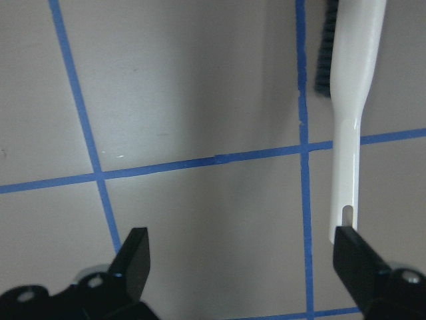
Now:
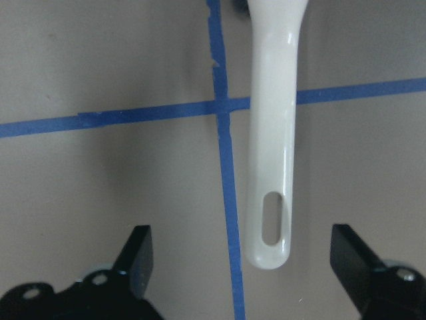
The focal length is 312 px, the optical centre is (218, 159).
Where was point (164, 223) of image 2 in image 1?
[262, 222]
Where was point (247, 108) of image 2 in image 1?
[321, 149]
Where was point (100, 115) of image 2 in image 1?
[227, 155]
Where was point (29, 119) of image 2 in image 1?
[184, 159]
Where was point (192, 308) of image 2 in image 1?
[276, 280]
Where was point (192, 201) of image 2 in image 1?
[281, 208]
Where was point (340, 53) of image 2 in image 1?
[382, 114]
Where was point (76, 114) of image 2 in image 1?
[213, 155]
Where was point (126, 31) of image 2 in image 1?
[248, 106]
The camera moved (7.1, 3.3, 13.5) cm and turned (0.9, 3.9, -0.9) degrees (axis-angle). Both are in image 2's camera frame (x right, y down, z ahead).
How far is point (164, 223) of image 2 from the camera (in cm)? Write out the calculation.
Same point in image 1: (262, 222)
Lens distortion: small
With the camera's turn undone = (262, 222) rotated by (-0.9, -3.9, 0.9) degrees = (240, 227)
Parallax in x = 240 − 164 = 76 px
Pixels from centre = 240 − 218 = 22 px
Depth = (focal length × move right − pixels from centre × move ahead) / parallax = (312 × 7.1 − 22 × 13.5) / 76 = (2215.2 − 297) / 76 = 1918.2 / 76 = 25.2 cm
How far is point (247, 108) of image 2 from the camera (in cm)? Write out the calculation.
Same point in image 1: (321, 149)
Lens distortion: small
With the camera's turn undone = (321, 149) rotated by (-0.9, -3.9, 0.9) degrees = (298, 155)
Parallax in x = 298 − 247 = 51 px
Pixels from centre = 298 − 218 = 80 px
Depth = (focal length × move right − pixels from centre × move ahead) / parallax = (312 × 7.1 − 80 × 13.5) / 51 = (2215.2 − 1080) / 51 = 1135.2 / 51 = 22.3 cm
